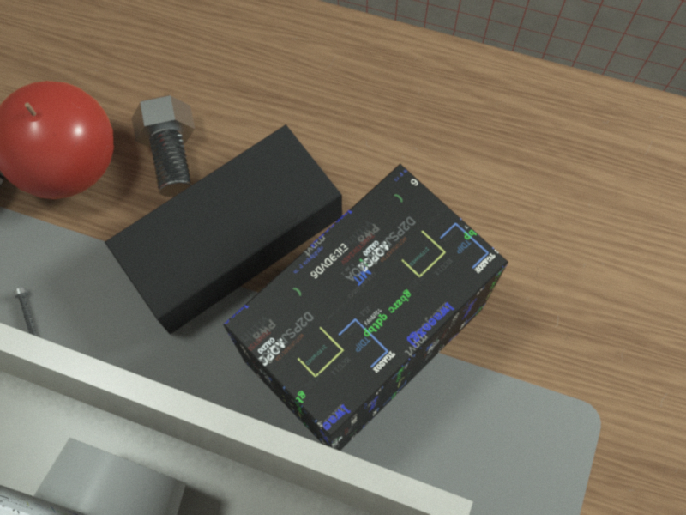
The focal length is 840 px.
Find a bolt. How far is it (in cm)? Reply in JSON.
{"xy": [165, 140], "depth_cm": 49.3}
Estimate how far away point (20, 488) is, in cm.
44.7
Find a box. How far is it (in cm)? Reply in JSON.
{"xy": [226, 228], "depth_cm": 46.0}
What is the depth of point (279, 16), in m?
0.55
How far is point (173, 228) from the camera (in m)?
0.46
